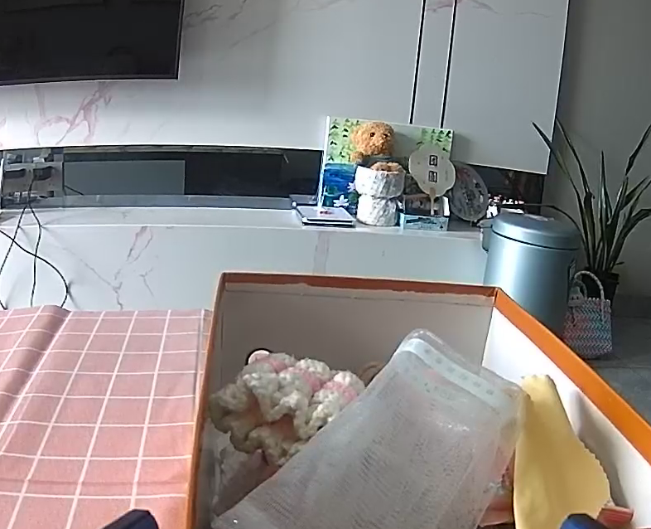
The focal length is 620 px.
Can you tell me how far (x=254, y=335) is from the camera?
46.7 centimetres

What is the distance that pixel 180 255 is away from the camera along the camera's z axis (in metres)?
1.670

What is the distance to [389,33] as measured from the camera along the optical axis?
72.59 inches

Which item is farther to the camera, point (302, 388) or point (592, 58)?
point (592, 58)

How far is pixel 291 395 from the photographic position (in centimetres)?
30.3

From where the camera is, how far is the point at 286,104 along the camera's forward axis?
1864mm

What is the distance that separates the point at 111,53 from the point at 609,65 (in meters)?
1.628

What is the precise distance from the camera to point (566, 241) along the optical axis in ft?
5.122

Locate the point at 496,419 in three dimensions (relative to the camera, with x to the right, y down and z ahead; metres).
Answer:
(0.078, 0.070, 0.271)

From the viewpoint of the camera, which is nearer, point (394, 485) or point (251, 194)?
point (394, 485)

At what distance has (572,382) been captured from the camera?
1.151 ft

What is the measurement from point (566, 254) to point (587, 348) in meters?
0.364

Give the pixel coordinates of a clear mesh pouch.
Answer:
[395, 466]

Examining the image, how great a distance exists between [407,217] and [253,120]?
1.815ft

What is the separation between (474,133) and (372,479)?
1.859m

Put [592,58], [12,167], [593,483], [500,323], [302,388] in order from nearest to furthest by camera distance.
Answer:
[593,483]
[302,388]
[500,323]
[12,167]
[592,58]

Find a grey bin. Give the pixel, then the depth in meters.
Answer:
(527, 269), 1.581 meters

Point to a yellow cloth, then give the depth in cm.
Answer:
(556, 474), 26.3 cm

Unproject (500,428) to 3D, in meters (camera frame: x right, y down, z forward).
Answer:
(0.080, 0.073, 0.268)

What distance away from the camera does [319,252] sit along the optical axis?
5.676ft
